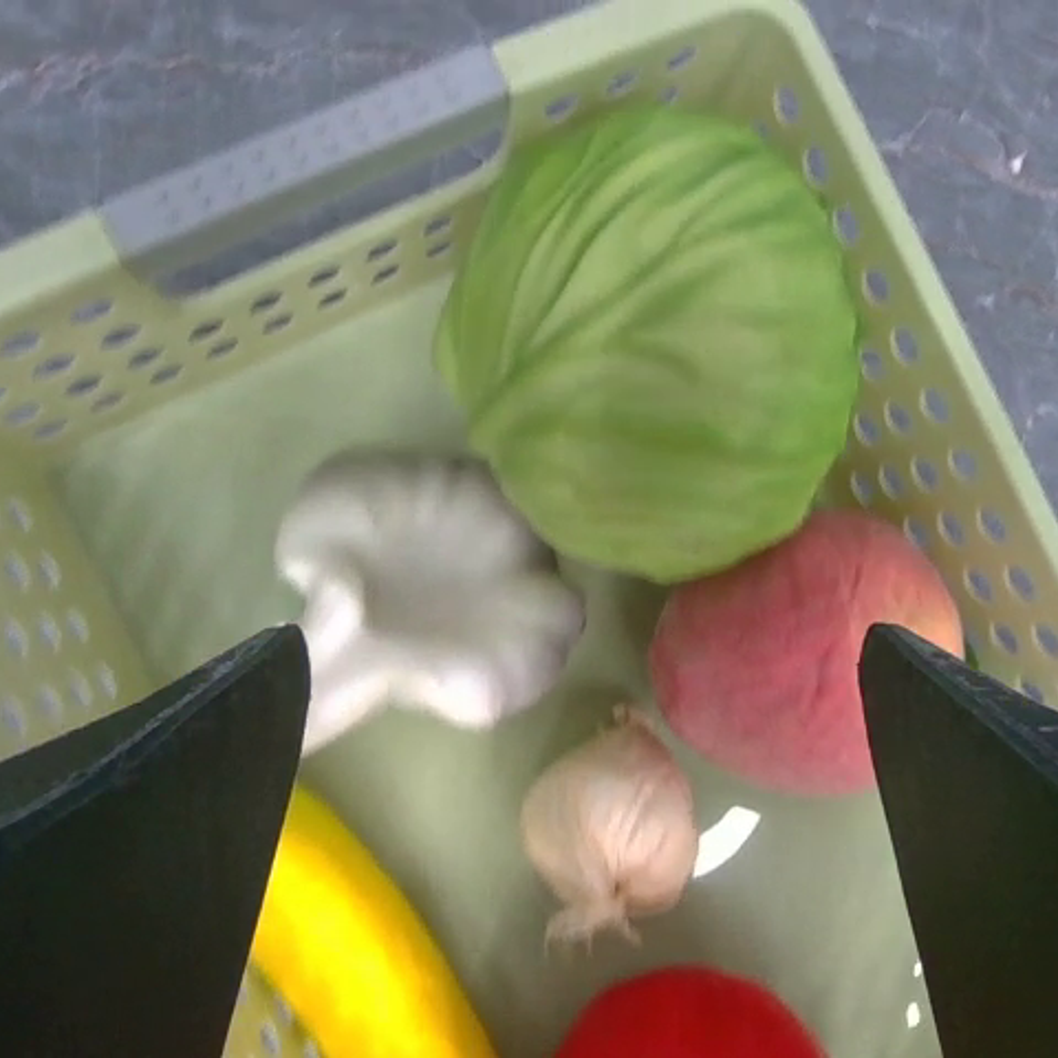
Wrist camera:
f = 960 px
(1) To push the green cabbage toward the yellow banana, which side of the green cabbage does my hand go on, left or right, from the camera's view?
Solution: right
(2) To tow the yellow banana closer to the centre of the photo, which side of it should the rope be tied to, left or right?
Solution: right
